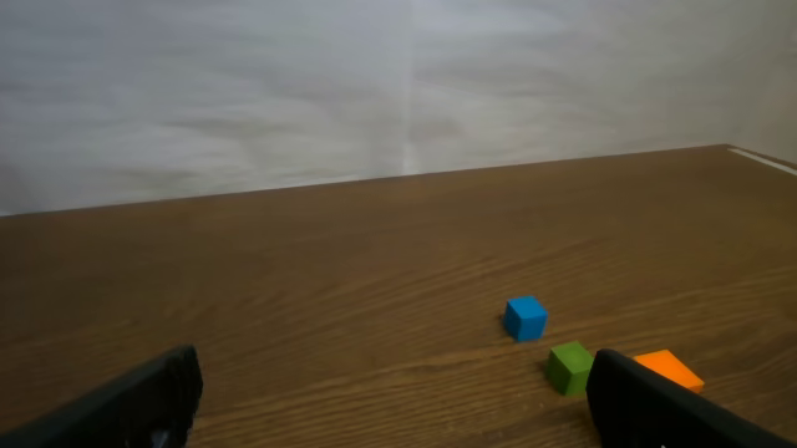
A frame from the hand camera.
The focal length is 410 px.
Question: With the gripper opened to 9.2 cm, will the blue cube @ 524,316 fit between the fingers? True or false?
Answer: true

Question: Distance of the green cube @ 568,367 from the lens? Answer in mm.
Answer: 303 mm

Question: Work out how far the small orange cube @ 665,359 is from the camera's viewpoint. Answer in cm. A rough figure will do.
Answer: 25 cm

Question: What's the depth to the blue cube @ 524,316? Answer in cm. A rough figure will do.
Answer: 35 cm

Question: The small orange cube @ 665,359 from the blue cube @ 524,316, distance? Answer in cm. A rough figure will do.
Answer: 11 cm

